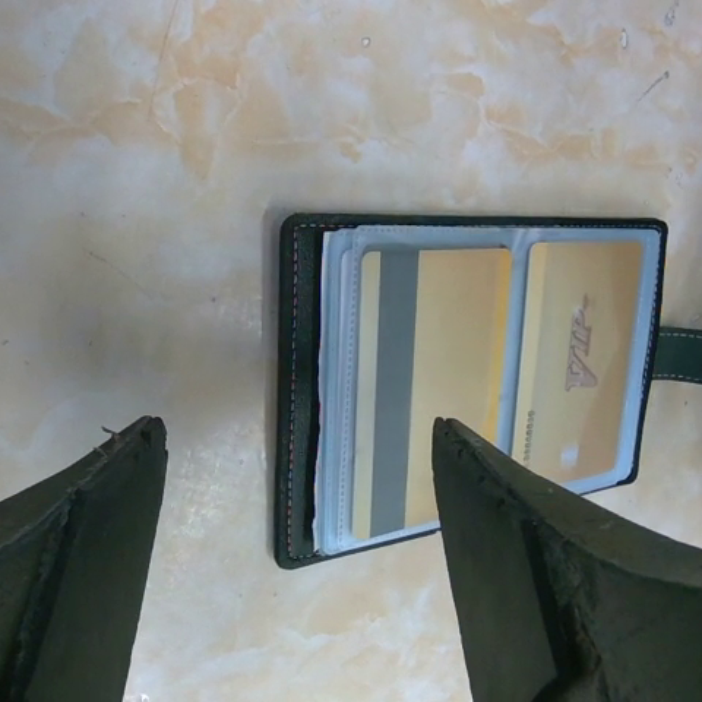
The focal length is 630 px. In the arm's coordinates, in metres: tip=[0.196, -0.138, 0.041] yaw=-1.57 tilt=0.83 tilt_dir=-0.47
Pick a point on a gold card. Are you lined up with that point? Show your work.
Gold card: pixel (435, 293)
Going straight down, the gripper lands at: (247, 404)
Gap right in the picture: about 0.052 m
Gap up in the picture: about 0.031 m
Picture right, in the arm's axes = (cos(yaw), sin(yaw)) = (cos(-1.57), sin(-1.57)) = (0.001, -1.000)
Picture up, in the arm's axes = (-sin(yaw), cos(yaw)) = (1.000, 0.001)
Move = gap right * picture right + gap up * picture up = 0.052 * (0.001, -1.000) + 0.031 * (1.000, 0.001) = (0.031, -0.052) m
Target = tip + move = (0.196, -0.138) + (0.031, -0.052) = (0.227, -0.190) m
Length of the move = sqrt(0.031^2 + (-0.052)^2) = 0.061 m
Lined up (within 0.02 m)? 0.061 >= 0.02, so no
